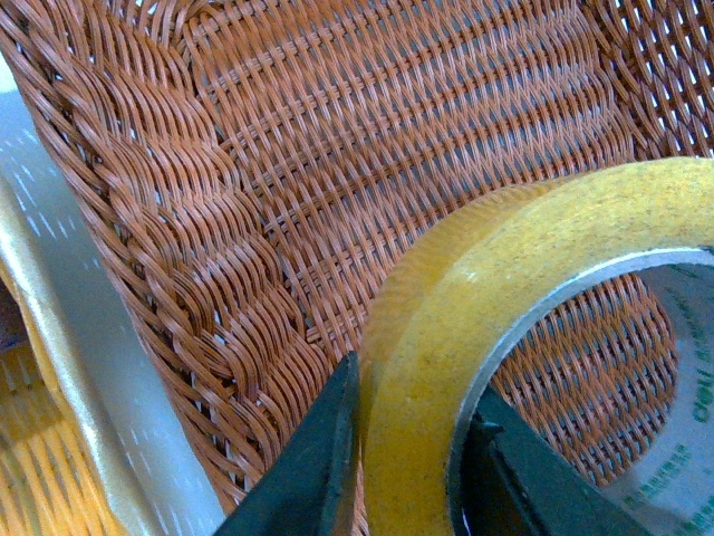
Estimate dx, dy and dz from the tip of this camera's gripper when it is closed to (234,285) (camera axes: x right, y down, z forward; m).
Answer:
(-0.050, -0.018, 0.048)

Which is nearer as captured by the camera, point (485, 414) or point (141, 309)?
point (485, 414)

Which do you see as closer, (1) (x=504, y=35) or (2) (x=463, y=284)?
(2) (x=463, y=284)

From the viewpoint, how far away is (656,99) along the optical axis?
203 millimetres

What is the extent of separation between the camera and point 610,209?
0.07 meters

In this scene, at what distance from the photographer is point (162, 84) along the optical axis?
15.6 cm

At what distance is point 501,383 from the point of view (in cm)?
19.6

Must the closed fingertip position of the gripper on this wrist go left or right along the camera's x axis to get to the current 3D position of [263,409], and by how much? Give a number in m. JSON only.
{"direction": "left", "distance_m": 0.038}

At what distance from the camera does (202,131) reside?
0.545ft

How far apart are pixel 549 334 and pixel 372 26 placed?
6.12 inches

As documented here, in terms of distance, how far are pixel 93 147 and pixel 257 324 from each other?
7.2 cm

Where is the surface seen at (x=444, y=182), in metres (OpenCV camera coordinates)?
(0.039, -0.040, 0.194)

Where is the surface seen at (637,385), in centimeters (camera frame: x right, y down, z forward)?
(13.1, 5.2, 20.6)

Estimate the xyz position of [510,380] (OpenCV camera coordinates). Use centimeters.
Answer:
(6.8, 4.7, 19.7)

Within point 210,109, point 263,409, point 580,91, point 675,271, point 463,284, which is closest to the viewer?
point 463,284

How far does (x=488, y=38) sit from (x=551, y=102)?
0.04 m

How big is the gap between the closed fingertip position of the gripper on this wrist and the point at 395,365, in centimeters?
2.7

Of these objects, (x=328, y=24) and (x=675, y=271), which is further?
(x=328, y=24)

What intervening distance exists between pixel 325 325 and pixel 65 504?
0.12 metres

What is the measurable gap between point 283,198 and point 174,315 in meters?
0.08

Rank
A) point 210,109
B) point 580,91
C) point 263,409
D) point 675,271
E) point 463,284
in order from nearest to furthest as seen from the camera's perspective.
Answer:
point 463,284 → point 675,271 → point 263,409 → point 210,109 → point 580,91

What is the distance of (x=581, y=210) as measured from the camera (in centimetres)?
7.4

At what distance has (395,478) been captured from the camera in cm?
7.8

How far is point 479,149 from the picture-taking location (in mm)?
197

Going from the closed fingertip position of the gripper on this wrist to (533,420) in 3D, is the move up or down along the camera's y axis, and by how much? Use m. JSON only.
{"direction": "down", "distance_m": 0.044}

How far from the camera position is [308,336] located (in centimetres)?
18.2
